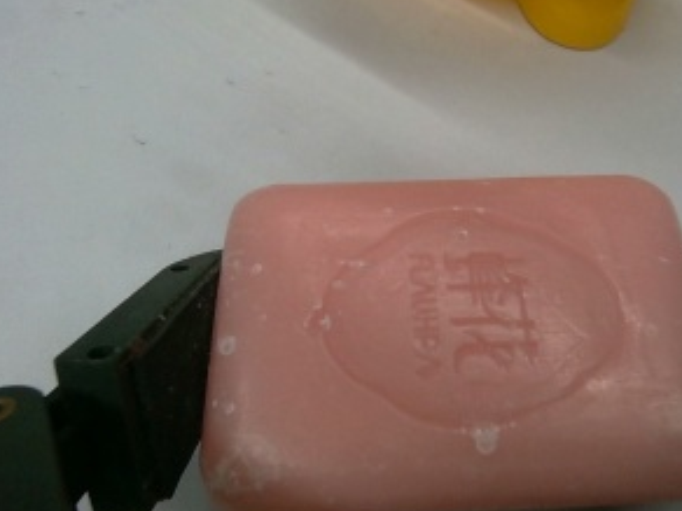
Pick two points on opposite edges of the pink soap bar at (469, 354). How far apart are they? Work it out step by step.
Actual size ≈ 4.7 cm
Endpoints: (464, 182), (474, 509)
Size in the image = √((474 − 464)² + (509 − 182)²) = 327 px
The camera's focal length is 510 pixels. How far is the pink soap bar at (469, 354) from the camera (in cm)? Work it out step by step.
Distance = focal length × actual size / size in the image = 510 × 4.7 / 327 = 7.3 cm
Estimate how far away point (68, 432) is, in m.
0.061
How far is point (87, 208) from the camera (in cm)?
11.3
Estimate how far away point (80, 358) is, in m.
0.061
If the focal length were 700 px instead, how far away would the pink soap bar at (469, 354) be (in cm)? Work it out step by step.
Distance = focal length × actual size / size in the image = 700 × 4.7 / 327 = 10.1 cm
